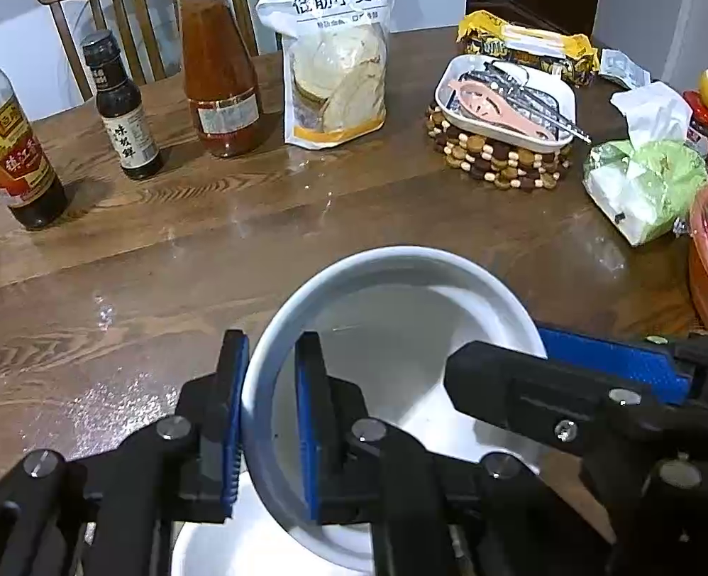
how far away is pixel 549,96 from the camera in this shot
(in cm) 40.2
how far away is pixel 225,268 from the camera in this shot
(in cm) 33.4
how far away is pixel 233,381 from the camera in this shot
(in cm) 9.5
